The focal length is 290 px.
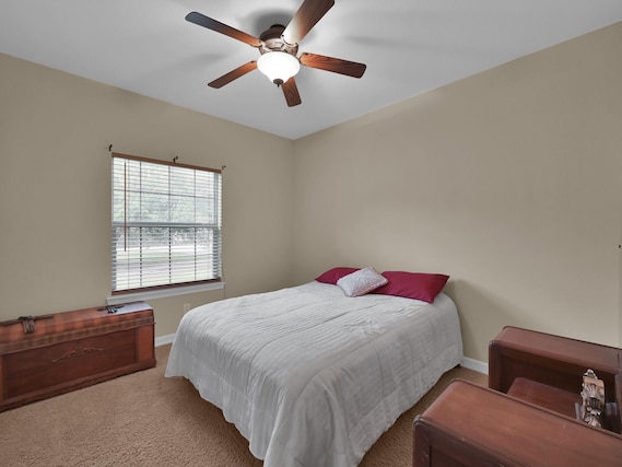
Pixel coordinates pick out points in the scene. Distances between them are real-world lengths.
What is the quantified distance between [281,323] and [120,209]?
2.07 meters

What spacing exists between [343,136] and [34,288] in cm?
355

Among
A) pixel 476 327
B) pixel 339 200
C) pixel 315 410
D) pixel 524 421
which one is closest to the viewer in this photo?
pixel 524 421

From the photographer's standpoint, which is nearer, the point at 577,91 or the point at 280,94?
the point at 577,91

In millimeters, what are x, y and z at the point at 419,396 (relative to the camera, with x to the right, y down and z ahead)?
(744, 1130, 2024)

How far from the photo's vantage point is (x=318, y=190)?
4030 millimetres

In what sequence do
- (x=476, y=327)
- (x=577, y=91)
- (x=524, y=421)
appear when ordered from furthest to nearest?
(x=476, y=327) > (x=577, y=91) > (x=524, y=421)

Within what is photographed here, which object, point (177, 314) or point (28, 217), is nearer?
point (28, 217)

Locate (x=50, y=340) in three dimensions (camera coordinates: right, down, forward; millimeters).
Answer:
(-1947, 800, 2039)

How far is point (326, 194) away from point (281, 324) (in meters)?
2.34

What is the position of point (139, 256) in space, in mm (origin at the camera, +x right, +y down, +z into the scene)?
(-1795, 240, 2891)

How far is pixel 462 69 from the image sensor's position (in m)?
2.58

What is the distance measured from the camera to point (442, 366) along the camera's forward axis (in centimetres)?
236

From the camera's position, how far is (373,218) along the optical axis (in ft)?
11.3

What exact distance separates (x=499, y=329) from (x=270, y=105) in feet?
10.3

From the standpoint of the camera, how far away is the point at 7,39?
78.4 inches

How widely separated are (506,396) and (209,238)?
3163 mm

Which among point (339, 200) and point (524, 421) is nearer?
point (524, 421)

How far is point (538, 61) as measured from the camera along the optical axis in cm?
236

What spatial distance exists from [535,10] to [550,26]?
28 centimetres

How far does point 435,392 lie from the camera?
7.59ft

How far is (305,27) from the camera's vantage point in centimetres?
164

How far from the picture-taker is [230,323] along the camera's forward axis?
6.47ft
